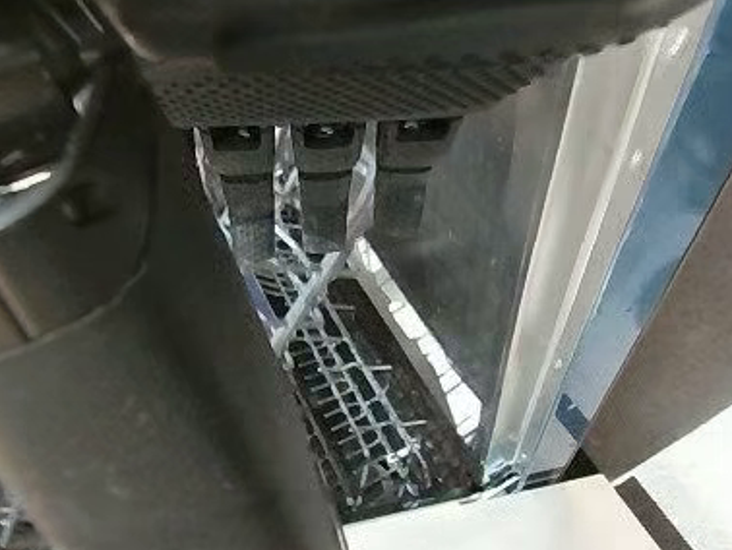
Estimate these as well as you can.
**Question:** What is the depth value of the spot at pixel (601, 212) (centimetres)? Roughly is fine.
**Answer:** 30 cm

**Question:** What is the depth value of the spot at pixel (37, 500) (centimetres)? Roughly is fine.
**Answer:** 6 cm

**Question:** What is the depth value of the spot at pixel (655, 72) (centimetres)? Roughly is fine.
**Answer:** 25 cm

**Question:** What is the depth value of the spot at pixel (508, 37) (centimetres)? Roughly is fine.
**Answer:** 7 cm

